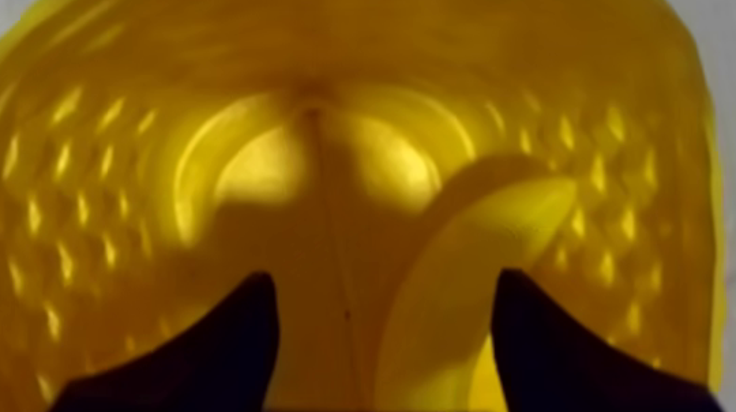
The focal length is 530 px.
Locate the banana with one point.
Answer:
(479, 274)

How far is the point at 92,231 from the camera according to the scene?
148mm

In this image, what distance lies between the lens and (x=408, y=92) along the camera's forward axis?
19.6 cm

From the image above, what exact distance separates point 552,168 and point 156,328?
0.490ft

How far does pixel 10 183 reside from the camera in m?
0.110

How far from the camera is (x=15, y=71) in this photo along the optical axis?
0.094m

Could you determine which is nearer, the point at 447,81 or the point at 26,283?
the point at 26,283

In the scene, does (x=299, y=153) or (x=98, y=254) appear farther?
(x=299, y=153)

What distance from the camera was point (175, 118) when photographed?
17.9 centimetres

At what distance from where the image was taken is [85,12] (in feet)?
0.319

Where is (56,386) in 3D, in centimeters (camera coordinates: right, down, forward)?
(-8.6, 5.0, 12.2)

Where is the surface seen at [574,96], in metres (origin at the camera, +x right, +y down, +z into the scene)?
(0.061, -0.032, 0.146)

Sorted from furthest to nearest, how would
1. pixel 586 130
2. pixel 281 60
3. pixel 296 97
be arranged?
1. pixel 296 97
2. pixel 281 60
3. pixel 586 130

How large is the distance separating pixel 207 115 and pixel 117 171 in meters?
0.044

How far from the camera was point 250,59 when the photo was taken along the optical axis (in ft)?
0.536

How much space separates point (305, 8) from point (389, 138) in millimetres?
75

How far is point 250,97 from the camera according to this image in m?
0.190

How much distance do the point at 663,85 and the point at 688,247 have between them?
1.64 inches
